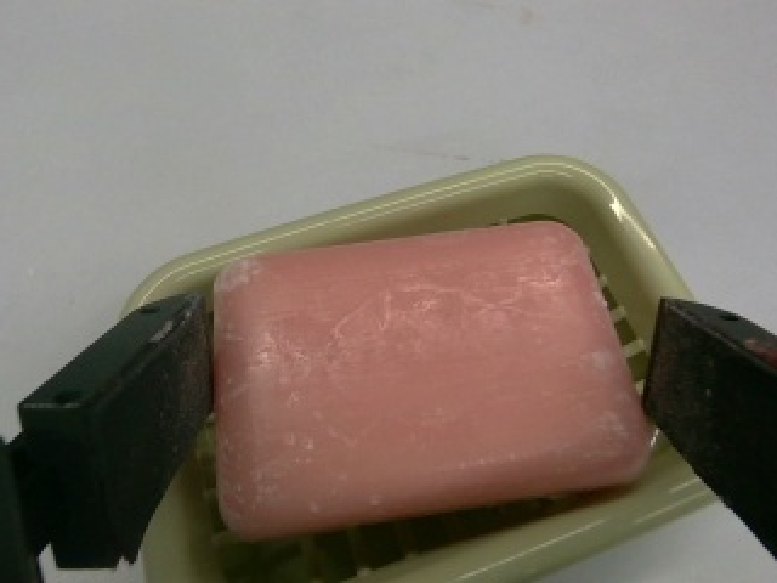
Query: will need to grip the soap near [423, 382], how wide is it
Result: My estimate is 0.050 meters.
